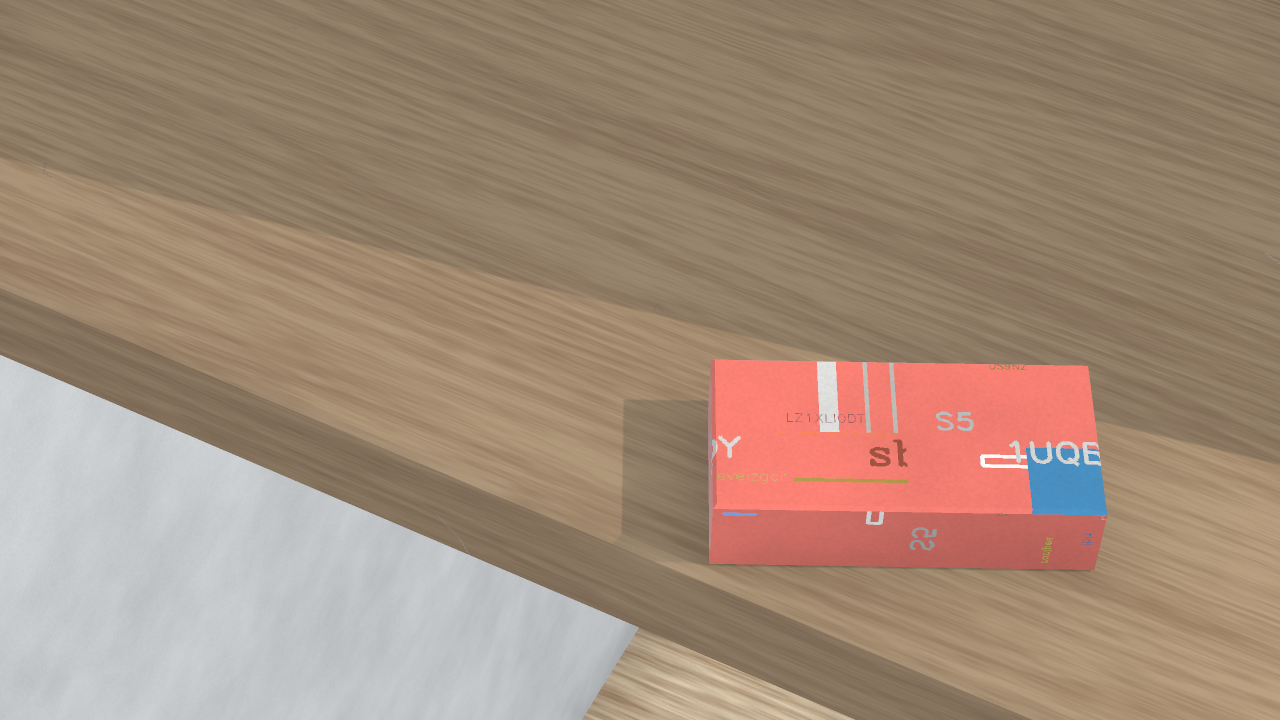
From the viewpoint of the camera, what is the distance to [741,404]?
1.889ft

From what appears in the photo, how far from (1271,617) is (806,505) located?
0.10 m

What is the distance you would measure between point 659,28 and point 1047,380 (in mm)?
154

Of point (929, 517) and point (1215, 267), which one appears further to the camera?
point (1215, 267)

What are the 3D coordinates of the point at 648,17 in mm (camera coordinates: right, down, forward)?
(2, -85, 683)

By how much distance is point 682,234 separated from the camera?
2.083 feet

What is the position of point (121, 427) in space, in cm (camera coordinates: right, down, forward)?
(-16.4, 2.1, 87.2)

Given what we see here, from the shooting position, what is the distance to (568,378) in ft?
1.99

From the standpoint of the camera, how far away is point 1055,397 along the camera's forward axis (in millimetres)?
578

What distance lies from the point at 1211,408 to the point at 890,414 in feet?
0.26

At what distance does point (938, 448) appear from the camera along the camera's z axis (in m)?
0.57

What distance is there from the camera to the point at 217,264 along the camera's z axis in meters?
0.63

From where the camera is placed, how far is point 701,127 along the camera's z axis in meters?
0.66

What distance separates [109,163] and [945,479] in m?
0.22

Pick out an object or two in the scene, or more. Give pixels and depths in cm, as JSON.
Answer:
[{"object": "box", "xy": [903, 465], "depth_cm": 56.6}]

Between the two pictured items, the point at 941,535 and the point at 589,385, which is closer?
the point at 941,535

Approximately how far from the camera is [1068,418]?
57.5cm

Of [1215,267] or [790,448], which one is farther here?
[1215,267]
